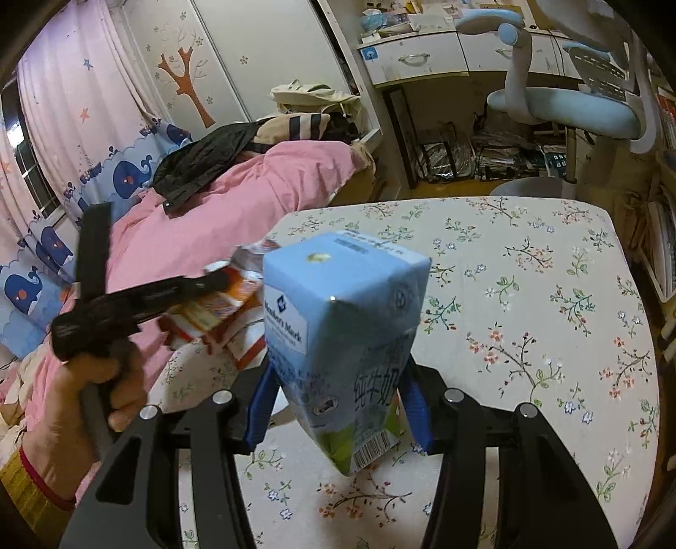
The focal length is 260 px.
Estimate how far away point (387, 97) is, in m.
0.96
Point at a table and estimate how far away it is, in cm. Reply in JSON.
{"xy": [528, 296], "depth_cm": 17.9}
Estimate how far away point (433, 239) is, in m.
0.28
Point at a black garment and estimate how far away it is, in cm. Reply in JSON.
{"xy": [203, 165], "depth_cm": 71.4}
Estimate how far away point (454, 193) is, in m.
1.15
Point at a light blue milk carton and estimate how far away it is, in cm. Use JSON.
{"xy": [342, 330], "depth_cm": 6.9}
